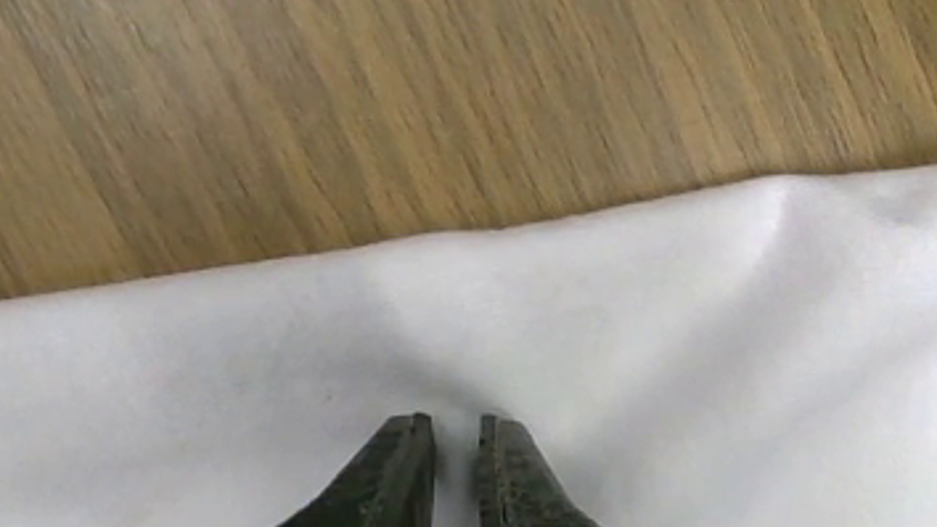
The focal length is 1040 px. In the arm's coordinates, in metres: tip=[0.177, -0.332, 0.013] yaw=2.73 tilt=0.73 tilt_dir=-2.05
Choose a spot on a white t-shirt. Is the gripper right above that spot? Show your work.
White t-shirt: pixel (914, 361)
Where the gripper would land: (456, 434)
Gap right in the picture ≈ 0.067 m
Gap up in the picture ≈ 0.009 m
Picture right, in the arm's axes = (cos(yaw), sin(yaw)) = (cos(2.73), sin(2.73)) = (-0.916, 0.400)
Picture up, in the arm's axes = (-sin(yaw), cos(yaw)) = (-0.400, -0.916)
Move = gap right × picture right + gap up × picture up = 0.067 × (-0.916, 0.400) + 0.009 × (-0.400, -0.916) = (-0.065, 0.019) m
Target = tip + move = (0.177, -0.332) + (-0.065, 0.019) = (0.112, -0.313) m
Length of the move = √((-0.065)² + 0.019²) = 0.068 m
Lined up (within 0.02 m)? 0.068 ≥ 0.02, so no
